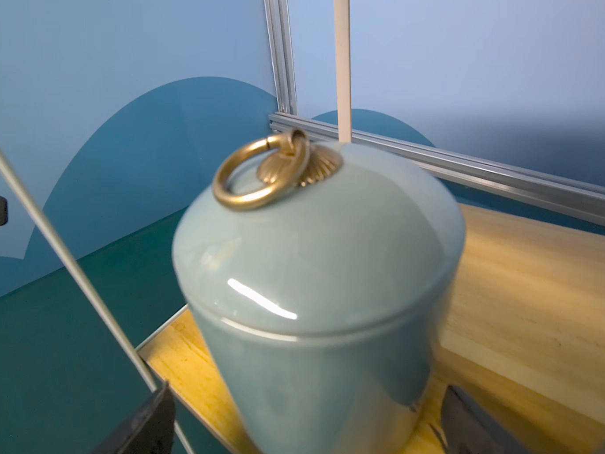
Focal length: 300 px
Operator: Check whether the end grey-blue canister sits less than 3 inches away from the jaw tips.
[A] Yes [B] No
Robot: [A]
